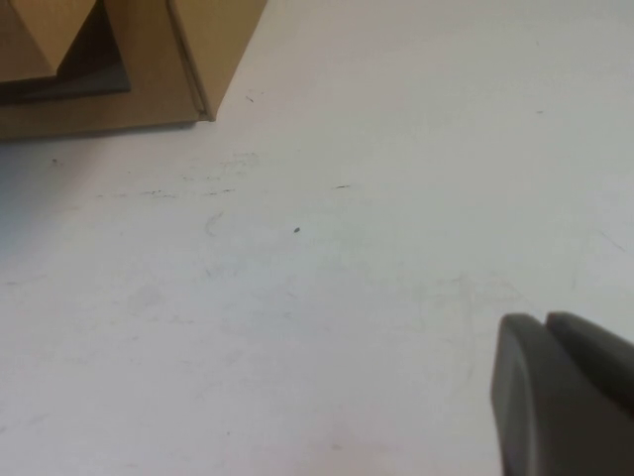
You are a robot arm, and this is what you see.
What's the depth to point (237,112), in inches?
19.1 inches.

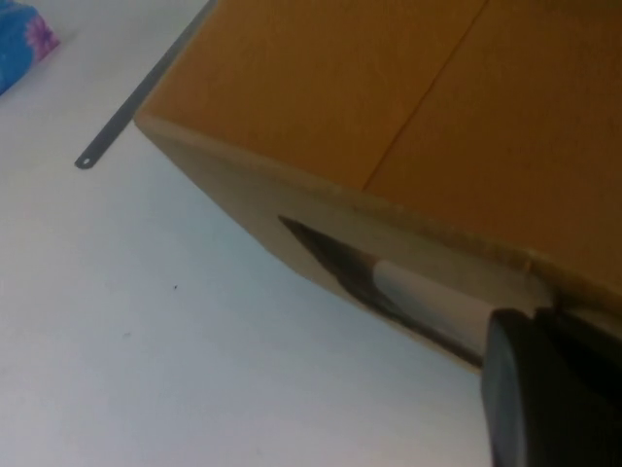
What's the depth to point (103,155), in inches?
23.7 inches.

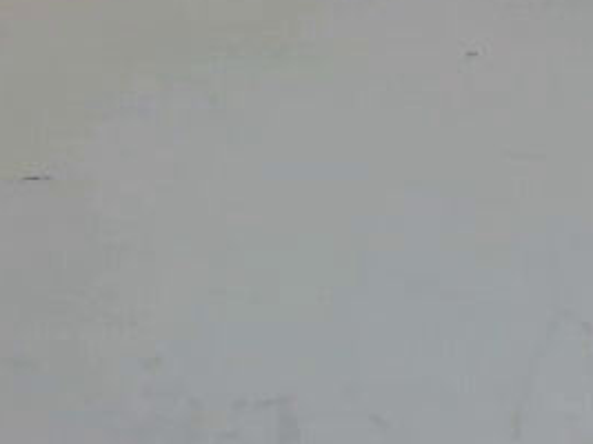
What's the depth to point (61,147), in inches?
15.1 inches.

